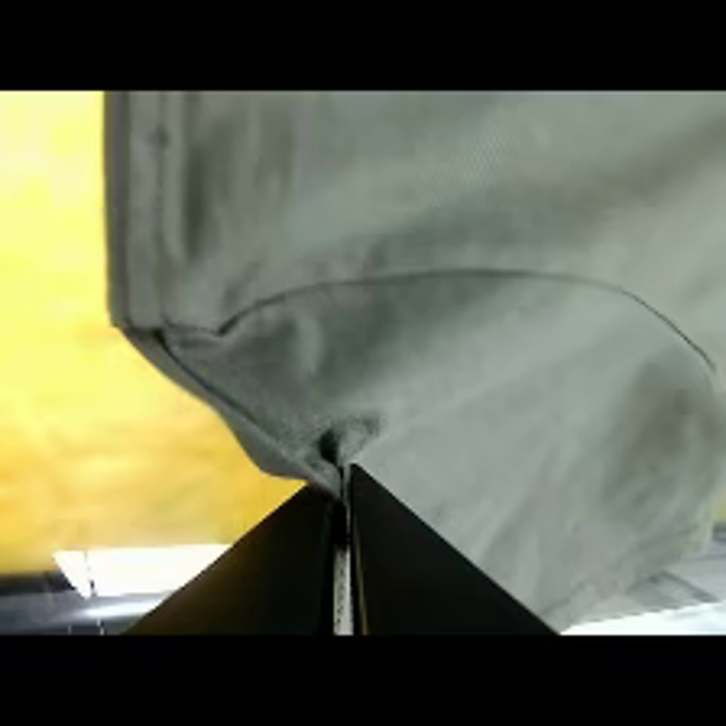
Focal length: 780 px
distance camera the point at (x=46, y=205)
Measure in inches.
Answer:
Maybe 7.1 in.
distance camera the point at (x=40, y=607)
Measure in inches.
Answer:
Maybe 9.1 in.
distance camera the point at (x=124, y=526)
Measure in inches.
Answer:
Maybe 9.1 in.
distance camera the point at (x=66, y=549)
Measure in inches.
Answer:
Maybe 8.9 in.
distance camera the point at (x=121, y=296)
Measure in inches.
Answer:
Maybe 7.7 in.
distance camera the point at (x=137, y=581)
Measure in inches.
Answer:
Maybe 9.5 in.
